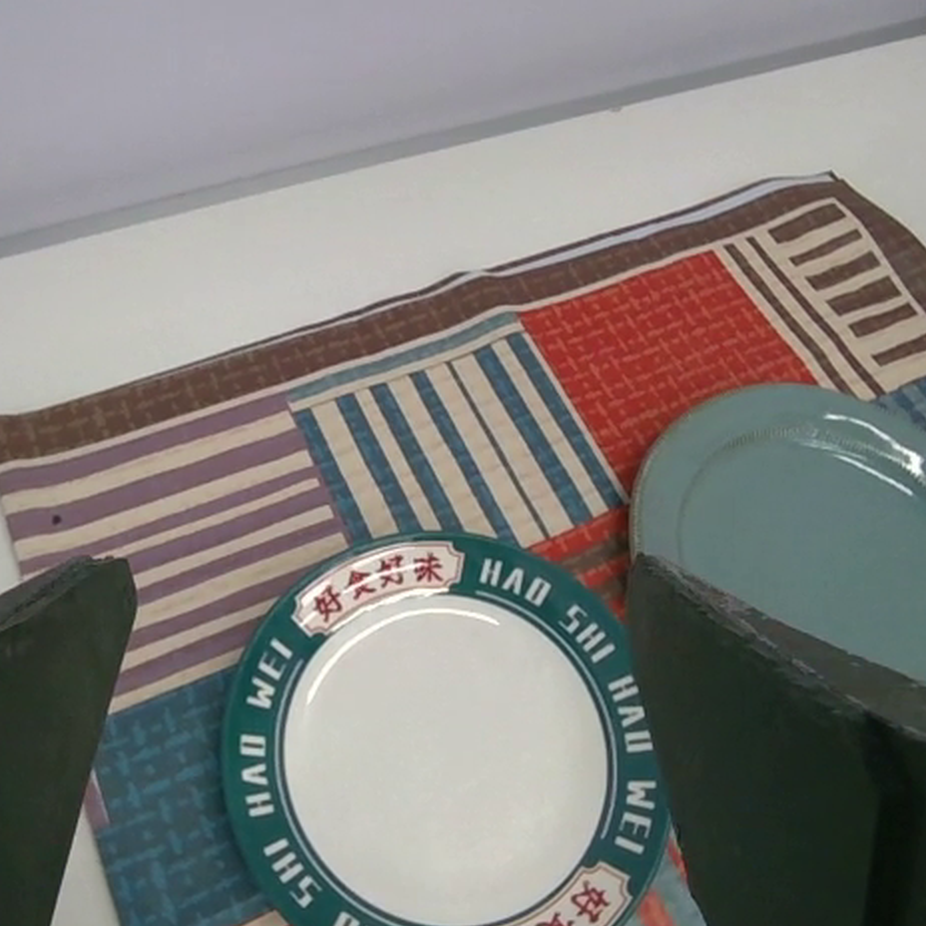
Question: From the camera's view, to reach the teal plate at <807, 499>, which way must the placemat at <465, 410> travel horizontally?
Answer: right

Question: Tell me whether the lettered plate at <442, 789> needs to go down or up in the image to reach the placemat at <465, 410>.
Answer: up

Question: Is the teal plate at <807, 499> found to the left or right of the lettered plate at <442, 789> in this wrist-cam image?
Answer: right

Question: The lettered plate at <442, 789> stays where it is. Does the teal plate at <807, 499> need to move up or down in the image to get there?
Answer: down

